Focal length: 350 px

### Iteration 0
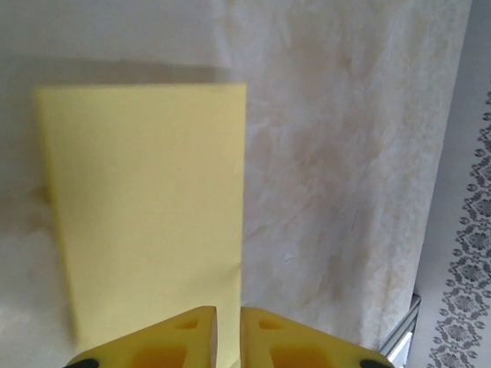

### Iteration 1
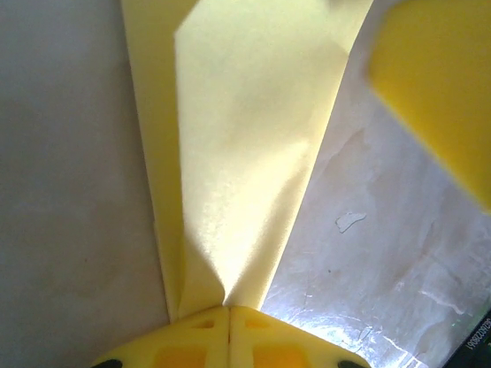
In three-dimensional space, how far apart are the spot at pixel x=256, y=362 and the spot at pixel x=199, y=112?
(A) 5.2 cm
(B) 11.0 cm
A
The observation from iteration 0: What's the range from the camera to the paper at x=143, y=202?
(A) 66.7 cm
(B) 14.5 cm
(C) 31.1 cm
B
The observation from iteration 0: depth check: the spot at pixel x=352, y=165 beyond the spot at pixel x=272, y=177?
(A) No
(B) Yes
B
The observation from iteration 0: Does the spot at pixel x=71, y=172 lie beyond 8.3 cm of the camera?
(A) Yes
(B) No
A
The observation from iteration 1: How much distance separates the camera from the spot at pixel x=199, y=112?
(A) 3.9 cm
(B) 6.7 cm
B
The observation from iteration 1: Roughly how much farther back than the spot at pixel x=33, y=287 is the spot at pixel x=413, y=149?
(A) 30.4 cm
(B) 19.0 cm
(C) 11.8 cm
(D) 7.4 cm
D
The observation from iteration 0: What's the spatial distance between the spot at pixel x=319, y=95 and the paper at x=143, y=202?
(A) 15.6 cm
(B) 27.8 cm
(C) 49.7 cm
A
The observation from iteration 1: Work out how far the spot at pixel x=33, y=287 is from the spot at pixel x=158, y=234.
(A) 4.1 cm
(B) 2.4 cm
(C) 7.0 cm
B
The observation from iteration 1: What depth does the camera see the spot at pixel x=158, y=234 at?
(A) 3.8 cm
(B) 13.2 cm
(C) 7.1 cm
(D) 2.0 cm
C
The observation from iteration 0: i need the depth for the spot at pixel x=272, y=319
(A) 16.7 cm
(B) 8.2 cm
B
